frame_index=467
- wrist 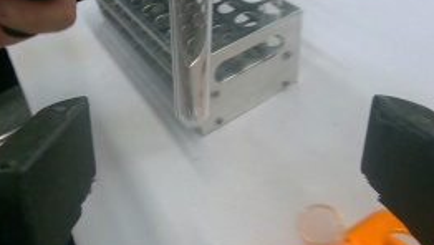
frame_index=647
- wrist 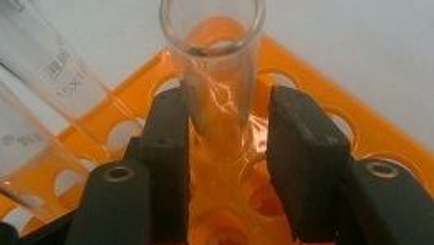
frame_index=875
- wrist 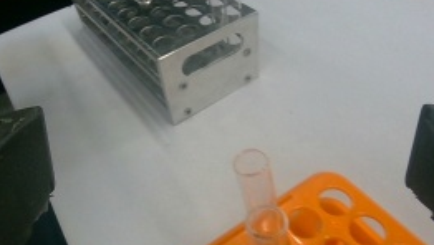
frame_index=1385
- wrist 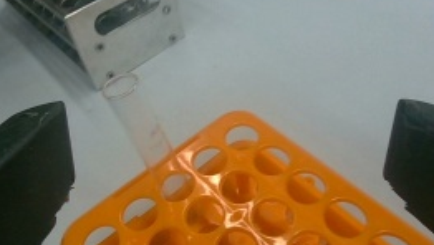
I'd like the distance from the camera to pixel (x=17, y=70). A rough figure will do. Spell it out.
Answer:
thirty-four centimetres
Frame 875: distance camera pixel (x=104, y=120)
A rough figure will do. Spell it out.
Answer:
thirty-four centimetres
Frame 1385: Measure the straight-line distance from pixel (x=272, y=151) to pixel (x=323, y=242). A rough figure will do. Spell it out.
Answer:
six centimetres
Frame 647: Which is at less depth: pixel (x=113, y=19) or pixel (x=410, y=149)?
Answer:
pixel (x=410, y=149)
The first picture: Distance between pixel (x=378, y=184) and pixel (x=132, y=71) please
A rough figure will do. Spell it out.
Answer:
thirty centimetres
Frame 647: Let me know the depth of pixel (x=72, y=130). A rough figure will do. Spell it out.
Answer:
twelve centimetres
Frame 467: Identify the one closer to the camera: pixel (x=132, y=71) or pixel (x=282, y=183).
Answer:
pixel (x=282, y=183)
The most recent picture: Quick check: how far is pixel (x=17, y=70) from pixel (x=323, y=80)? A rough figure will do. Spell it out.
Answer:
twenty-nine centimetres
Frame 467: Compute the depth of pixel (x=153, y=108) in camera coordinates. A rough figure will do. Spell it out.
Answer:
thirty-two centimetres
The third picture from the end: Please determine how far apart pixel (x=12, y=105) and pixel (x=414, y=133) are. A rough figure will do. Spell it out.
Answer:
sixteen centimetres
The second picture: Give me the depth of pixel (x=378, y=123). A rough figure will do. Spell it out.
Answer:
eleven centimetres
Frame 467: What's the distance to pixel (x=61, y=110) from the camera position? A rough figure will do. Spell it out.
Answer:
nine centimetres
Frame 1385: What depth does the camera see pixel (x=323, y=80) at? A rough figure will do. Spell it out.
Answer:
twenty-nine centimetres
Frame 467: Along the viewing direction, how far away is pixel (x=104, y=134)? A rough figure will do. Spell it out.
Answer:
thirty-one centimetres
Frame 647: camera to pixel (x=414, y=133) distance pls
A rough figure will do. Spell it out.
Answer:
sixteen centimetres
